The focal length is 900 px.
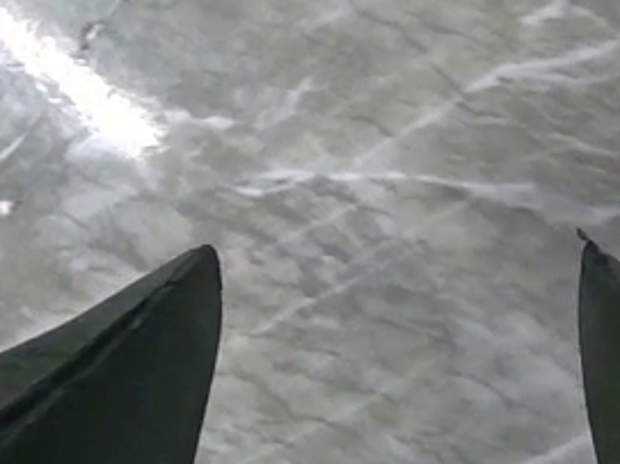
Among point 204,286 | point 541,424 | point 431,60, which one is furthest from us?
point 541,424

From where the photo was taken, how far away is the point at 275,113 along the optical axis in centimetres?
24.7

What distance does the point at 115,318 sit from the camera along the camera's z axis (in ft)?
0.385

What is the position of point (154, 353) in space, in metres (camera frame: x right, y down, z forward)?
(-0.019, 0.015, 0.119)

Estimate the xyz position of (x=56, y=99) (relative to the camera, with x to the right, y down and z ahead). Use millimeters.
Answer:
(-69, -37, 254)

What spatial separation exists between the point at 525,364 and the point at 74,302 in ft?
0.428

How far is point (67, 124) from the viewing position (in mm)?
255

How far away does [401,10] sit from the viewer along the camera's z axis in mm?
234

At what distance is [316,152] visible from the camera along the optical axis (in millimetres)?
248

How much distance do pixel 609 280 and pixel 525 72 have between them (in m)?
0.122

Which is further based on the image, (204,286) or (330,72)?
(330,72)

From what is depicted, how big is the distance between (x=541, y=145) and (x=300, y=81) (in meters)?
0.067

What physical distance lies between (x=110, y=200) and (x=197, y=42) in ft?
0.168

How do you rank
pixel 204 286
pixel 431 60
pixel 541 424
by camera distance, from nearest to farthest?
pixel 204 286
pixel 431 60
pixel 541 424

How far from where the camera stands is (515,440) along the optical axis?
0.264 metres

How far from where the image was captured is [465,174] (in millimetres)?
244

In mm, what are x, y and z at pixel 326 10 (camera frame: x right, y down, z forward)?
(4, -59, 237)

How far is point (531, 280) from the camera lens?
0.250 metres

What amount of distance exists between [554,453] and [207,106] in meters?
0.142

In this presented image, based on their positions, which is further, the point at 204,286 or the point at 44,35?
the point at 44,35

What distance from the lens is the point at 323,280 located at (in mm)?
258

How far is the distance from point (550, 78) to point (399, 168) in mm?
48
